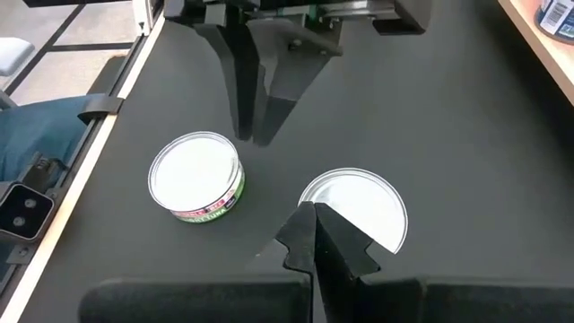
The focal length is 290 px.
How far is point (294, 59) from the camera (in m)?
0.173
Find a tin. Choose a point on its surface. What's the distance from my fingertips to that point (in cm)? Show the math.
Where the fingertips would meet: at (316, 213), depth ≈ 10.9 cm
Tin: at (195, 176), depth ≈ 26.7 cm
Ahead = object depth - fingertip depth = 26.7 - 10.9 = 15.8 cm
Right of the fingertips ≈ -9.6 cm
Down from the fingertips ≈ -0.7 cm
Distance = sqrt(ahead^2 + right^2 + down^2) = sqrt(15.8^2 + (-9.6)^2 + (-0.7)^2) = 18.5 cm
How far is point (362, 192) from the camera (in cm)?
21.4
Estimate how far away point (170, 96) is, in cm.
37.4
